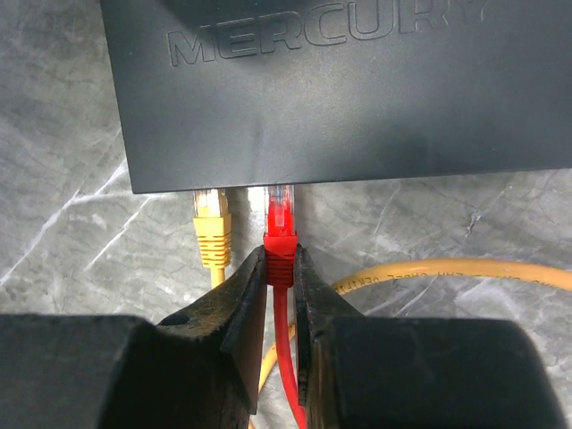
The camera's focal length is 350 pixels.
Checking: how far is the spot at pixel (257, 367) from my camera right now?
(a) 6.8cm
(b) 17.3cm
(c) 10.8cm
c
Check: the spot at pixel (479, 21) nearer than 6.4cm to camera?
(a) No
(b) Yes
a
Which lies at the greater depth: the spot at pixel (99, 24) or the spot at pixel (298, 282)?
(a) the spot at pixel (99, 24)
(b) the spot at pixel (298, 282)
a
Distance of the spot at pixel (479, 21) relative to the spot at pixel (416, 85)?
(a) 2.4cm
(b) 3.4cm
a
